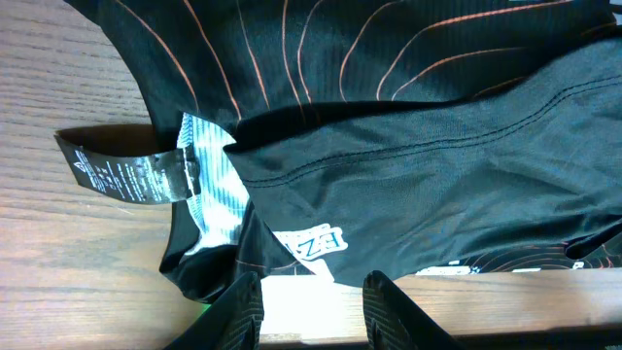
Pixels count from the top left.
Lining up the fingers on the white striped neck label at pixel (210, 185) means moving them 2.0in to the left and 0.0in up.
The gripper's remaining advance to be level with the white striped neck label at pixel (210, 185) is 2.6in.
